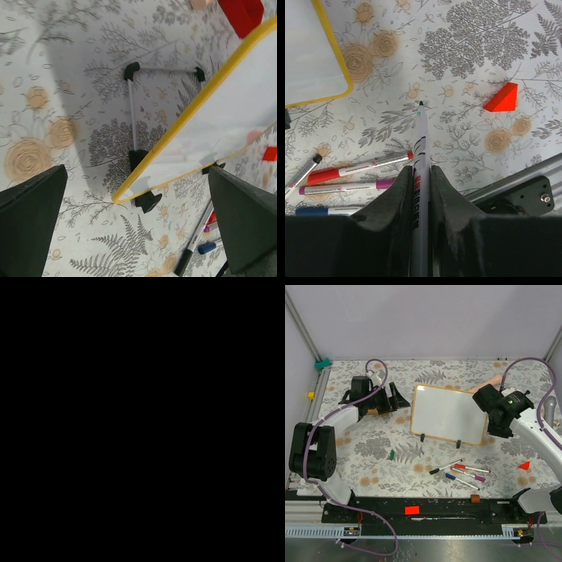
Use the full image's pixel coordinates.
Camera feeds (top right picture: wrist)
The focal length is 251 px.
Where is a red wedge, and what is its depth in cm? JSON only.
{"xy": [502, 98], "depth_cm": 31.8}
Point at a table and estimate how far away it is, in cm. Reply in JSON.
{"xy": [534, 46], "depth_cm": 32.6}
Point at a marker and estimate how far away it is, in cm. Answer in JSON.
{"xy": [421, 138], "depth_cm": 15.7}
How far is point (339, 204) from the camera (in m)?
0.349
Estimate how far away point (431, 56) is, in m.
0.307
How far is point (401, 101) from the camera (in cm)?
31.9
